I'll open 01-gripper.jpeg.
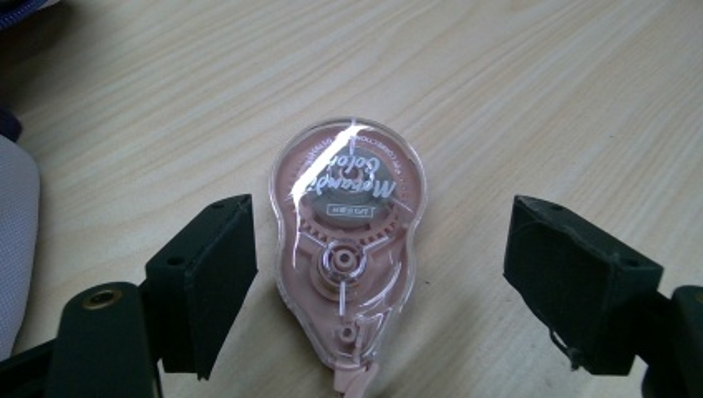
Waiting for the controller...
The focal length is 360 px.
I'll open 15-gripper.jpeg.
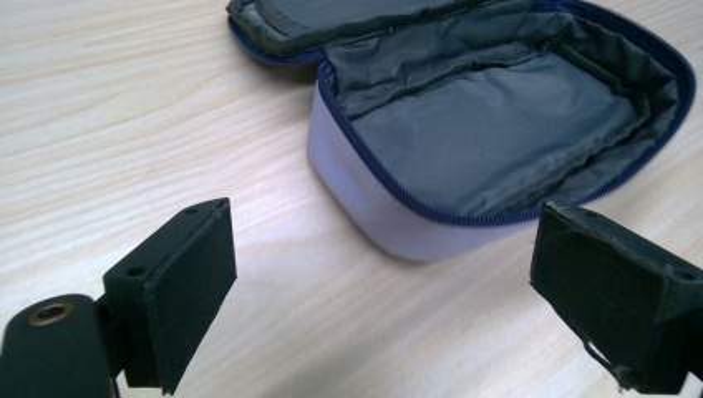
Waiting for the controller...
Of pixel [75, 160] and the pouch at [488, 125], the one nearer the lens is pixel [75, 160].
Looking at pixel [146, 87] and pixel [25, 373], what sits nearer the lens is pixel [25, 373].
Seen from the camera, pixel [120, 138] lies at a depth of 0.185 metres.
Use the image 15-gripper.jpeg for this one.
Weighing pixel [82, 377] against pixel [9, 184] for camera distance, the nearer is pixel [82, 377].
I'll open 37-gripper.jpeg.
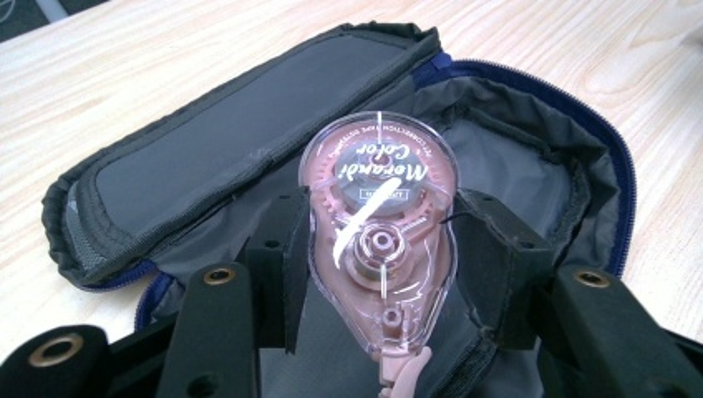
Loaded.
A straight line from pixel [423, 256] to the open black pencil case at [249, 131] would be 0.122 metres long.
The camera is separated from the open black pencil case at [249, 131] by 0.182 metres.
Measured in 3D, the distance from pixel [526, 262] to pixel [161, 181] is 0.161 metres.
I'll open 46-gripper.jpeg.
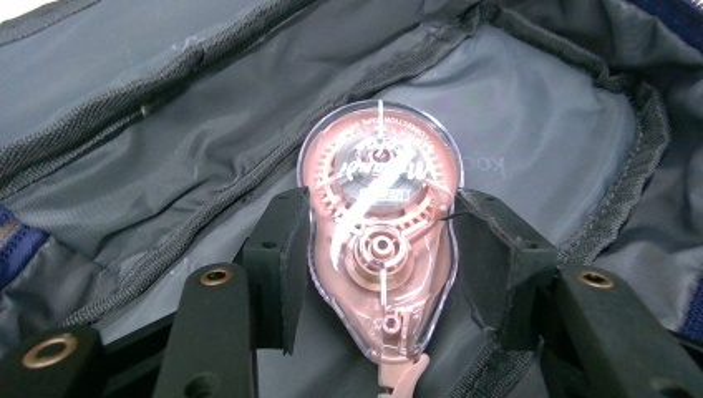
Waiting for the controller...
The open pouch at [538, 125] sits 0.137 metres from the camera.
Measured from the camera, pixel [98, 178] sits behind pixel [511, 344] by 0.025 metres.
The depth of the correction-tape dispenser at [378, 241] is 0.093 metres.
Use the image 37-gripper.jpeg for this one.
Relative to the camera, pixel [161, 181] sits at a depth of 0.170 metres.
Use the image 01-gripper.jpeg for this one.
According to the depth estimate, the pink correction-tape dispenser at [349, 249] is 0.109 metres from the camera.
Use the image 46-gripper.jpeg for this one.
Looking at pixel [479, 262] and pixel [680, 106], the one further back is pixel [680, 106].
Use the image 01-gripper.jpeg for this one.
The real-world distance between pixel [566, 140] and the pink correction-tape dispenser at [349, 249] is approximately 0.106 metres.
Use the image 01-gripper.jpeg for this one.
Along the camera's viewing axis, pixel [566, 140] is 0.149 metres out.
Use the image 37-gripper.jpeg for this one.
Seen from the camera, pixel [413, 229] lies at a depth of 0.097 metres.
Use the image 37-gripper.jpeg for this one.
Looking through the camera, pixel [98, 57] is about 0.270 metres away.
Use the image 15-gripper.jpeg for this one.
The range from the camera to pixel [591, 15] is 0.245 metres.
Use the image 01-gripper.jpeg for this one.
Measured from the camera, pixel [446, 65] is 0.167 metres away.
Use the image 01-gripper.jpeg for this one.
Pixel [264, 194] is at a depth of 0.129 metres.
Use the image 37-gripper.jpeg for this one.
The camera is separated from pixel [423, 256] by 0.095 metres.
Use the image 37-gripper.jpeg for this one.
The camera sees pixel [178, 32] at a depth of 0.287 metres.
